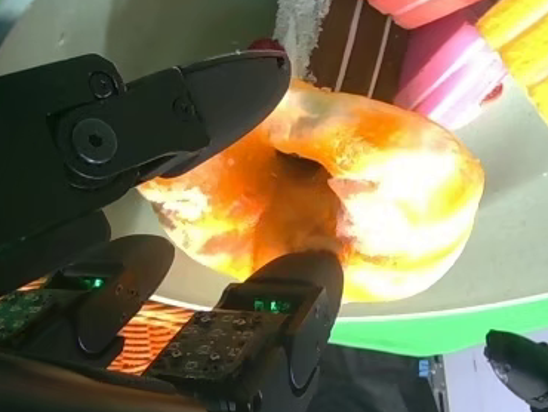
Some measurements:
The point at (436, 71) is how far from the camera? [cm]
16.5
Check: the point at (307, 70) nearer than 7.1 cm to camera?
No
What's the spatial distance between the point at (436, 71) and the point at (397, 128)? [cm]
5.3
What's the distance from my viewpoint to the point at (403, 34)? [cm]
17.0
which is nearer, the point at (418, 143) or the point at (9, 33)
point at (9, 33)
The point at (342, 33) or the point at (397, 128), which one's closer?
point at (397, 128)
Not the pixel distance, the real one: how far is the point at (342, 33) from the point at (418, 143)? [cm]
5.3
